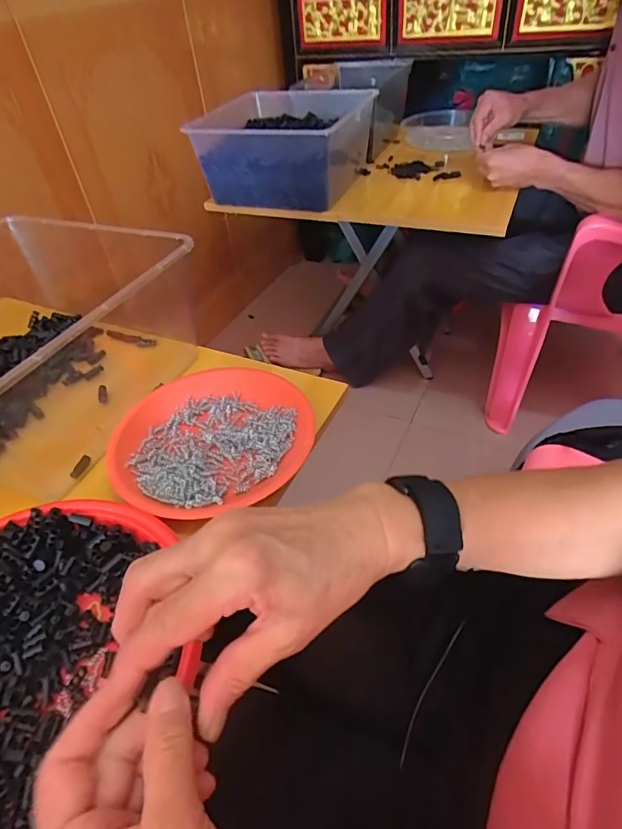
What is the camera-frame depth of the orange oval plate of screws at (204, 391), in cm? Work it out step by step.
Edges: (108, 445), (313, 443)
Physical span across the view ≈ 20.1 cm
Apparent span = √((313 - 108)² + (445 - 443)²) = 205 px
Focal length ≈ 480 px
Distance from the camera = focal length · physical span / apparent span = 480 · 20.1 / 205 = 47.1 cm
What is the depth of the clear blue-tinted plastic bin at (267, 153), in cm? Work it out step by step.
Edges: (182, 130), (370, 128)
Physical span across the view ≈ 37.7 cm
Apparent span = √((370 - 182)² + (130 - 128)²) = 188 px
Distance from the camera = focal length · physical span / apparent span = 480 · 37.7 / 188 = 96.3 cm
